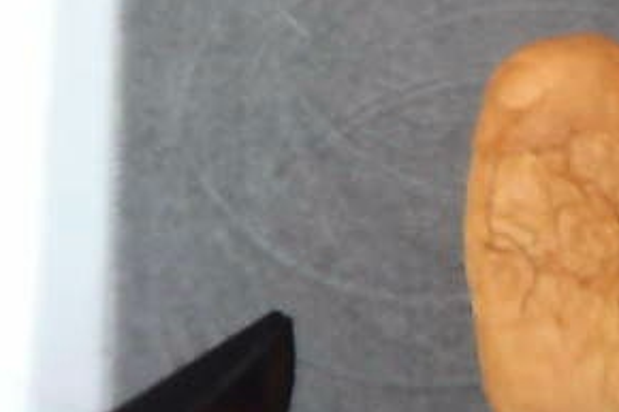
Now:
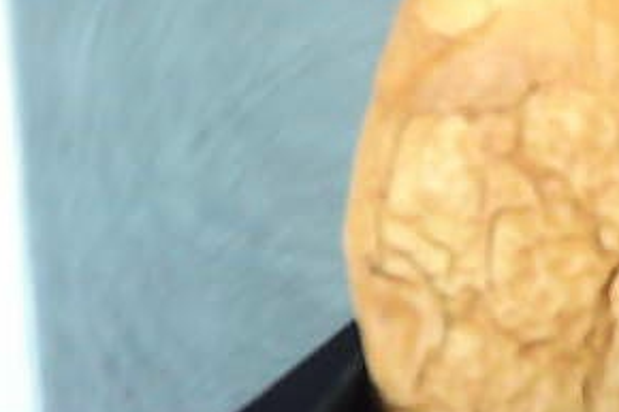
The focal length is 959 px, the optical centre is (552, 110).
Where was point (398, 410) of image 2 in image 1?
moved
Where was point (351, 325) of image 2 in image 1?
on the gripper
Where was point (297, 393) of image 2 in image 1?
on the gripper
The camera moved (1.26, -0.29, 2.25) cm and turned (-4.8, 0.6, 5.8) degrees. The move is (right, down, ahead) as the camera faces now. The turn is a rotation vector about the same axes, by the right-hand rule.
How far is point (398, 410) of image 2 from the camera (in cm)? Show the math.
In image 1: it moved, so can't triangulate
Depth by eye ~ 9.4 cm
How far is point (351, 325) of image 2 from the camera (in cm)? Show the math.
In image 1: it moves with the camera, so can't triangulate
Depth by eye ~ 11.4 cm
